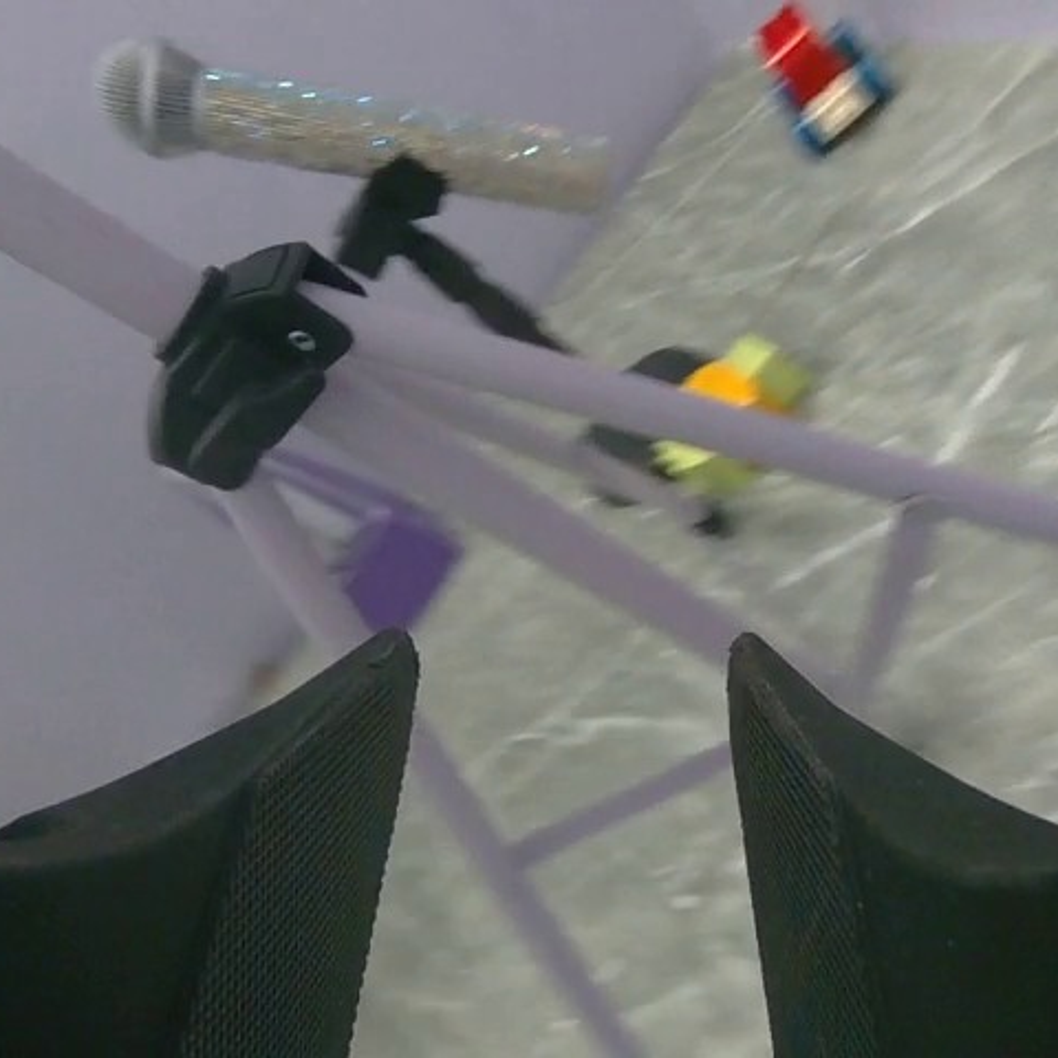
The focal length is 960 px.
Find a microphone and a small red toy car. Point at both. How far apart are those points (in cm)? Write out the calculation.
Microphone: at (181, 109), depth ≈ 41.9 cm
Small red toy car: at (832, 78), depth ≈ 58.8 cm
Offset across the image ≈ 34.0 cm
Depth offset = 58.8 - 41.9 = 16.9 cm
Straight-line distance = sqrt(offset across the image^2 + depth offset^2) = sqrt(34.0^2 + 16.9^2) = 38.0 cm
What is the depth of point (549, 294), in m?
0.853
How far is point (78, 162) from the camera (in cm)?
68.6
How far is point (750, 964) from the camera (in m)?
0.377
